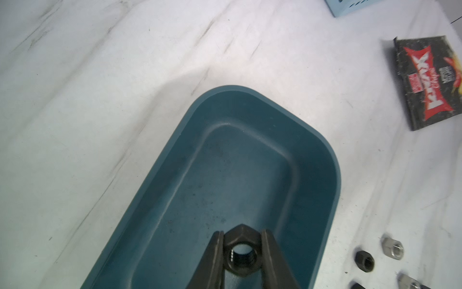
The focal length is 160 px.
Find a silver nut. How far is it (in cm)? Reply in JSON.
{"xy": [392, 246], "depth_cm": 23.0}
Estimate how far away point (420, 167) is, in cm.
27.5
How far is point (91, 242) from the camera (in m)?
0.159
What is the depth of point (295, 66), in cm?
24.4
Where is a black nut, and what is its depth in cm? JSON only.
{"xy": [363, 259], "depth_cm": 21.6}
